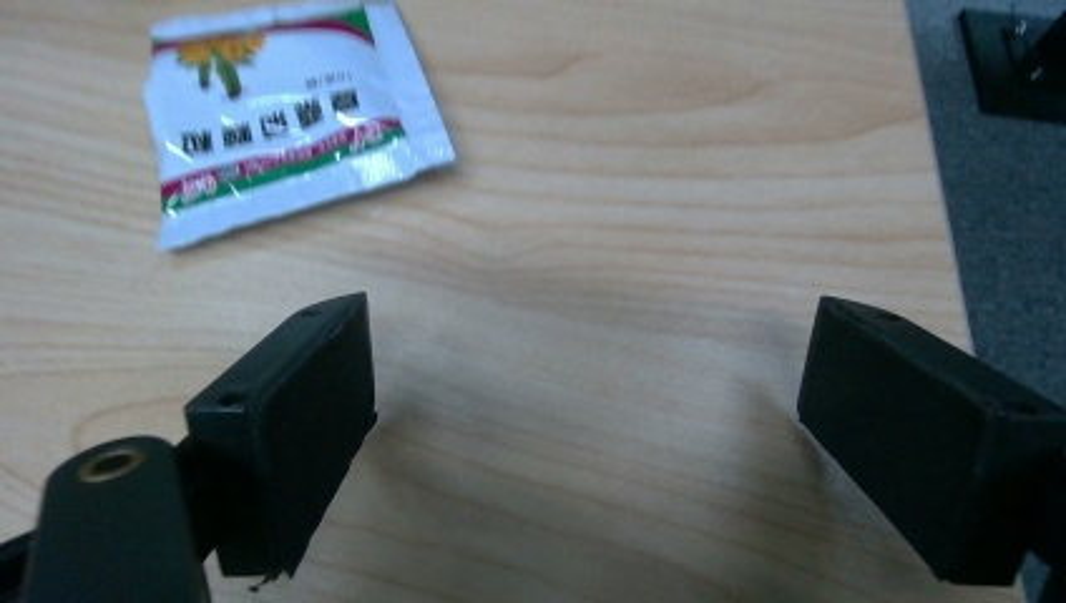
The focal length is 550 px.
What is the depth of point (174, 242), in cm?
12.2
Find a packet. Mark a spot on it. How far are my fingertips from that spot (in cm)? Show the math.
Where the fingertips would meet: pixel (575, 332), depth ≈ 11.2 cm
Packet: pixel (295, 114), depth ≈ 13.5 cm
Forward = object depth − fingertip depth = 13.5 − 11.2 = 2.3 cm
Right of the fingertips ≈ -6.8 cm
Down from the fingertips ≈ -5.3 cm
Straight-line distance = √(forward² + right² + down²) = √(2.3² + (-6.8)² + (-5.3)²) = 8.9 cm
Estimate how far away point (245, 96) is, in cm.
13.7
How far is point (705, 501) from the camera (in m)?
0.099
